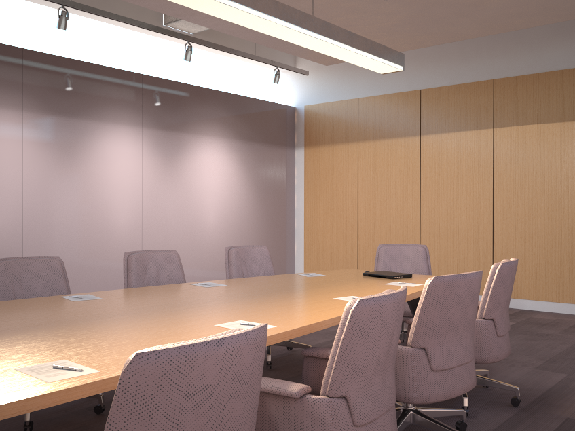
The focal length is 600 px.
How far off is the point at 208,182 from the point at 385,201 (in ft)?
8.70

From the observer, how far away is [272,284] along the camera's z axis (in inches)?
165

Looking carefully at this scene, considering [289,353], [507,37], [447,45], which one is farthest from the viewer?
[447,45]

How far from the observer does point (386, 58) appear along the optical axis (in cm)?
463

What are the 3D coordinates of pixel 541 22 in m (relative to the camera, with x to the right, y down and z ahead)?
(2.45, -1.87, 5.74)

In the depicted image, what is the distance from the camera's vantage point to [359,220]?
9371mm

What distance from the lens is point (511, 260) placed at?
3749 millimetres

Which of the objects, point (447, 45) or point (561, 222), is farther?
point (447, 45)

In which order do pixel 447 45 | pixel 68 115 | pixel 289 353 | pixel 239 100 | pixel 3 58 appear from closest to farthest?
pixel 289 353 → pixel 3 58 → pixel 68 115 → pixel 447 45 → pixel 239 100

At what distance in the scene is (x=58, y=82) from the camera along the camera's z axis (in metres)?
6.98

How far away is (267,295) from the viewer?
3.64 metres

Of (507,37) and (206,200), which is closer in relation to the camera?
(507,37)

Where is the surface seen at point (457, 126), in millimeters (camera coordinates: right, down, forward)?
(2371, -1237, 8307)

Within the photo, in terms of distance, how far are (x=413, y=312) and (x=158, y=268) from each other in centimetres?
199

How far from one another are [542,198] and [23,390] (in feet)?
23.3

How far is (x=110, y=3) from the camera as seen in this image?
7503 mm

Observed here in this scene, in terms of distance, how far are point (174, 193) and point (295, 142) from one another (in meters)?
2.74

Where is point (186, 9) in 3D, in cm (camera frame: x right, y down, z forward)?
(-92, -187, 551)

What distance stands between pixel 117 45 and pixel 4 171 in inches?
94.2

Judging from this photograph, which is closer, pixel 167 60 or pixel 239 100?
pixel 167 60

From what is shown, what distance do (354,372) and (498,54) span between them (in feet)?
22.6

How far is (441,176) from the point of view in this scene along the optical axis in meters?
8.47

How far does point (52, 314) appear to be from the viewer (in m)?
2.98
